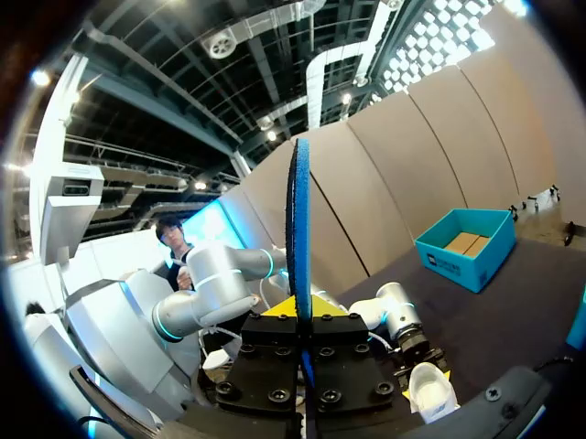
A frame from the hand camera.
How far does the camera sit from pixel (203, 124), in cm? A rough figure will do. About 462 centimetres.
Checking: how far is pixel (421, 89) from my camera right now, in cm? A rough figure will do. About 139 centimetres.
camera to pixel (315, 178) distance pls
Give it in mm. About 1672 millimetres.
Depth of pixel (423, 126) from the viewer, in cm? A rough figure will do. About 157 centimetres.
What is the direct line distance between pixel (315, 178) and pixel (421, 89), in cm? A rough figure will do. About 158 centimetres.
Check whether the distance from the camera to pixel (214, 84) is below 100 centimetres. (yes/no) No.
